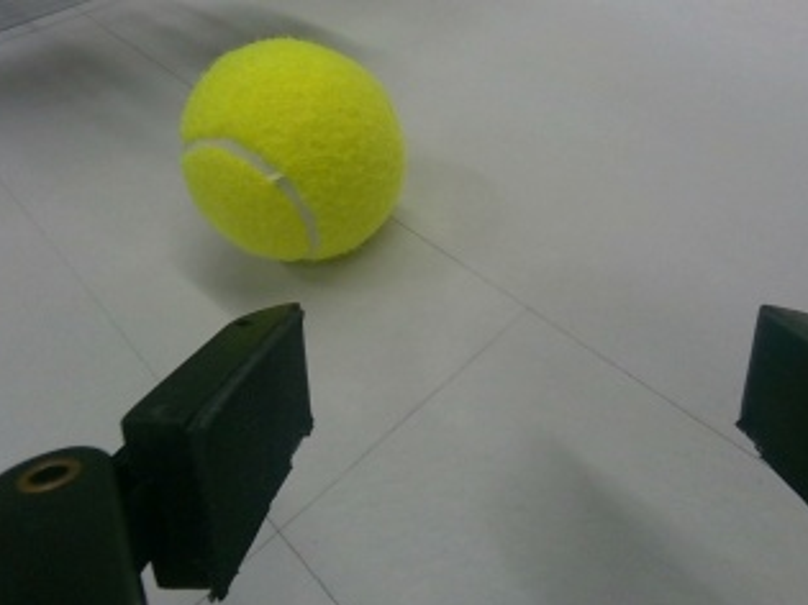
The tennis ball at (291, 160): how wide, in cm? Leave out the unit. 6.1
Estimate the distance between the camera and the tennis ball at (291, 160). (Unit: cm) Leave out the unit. 14.8
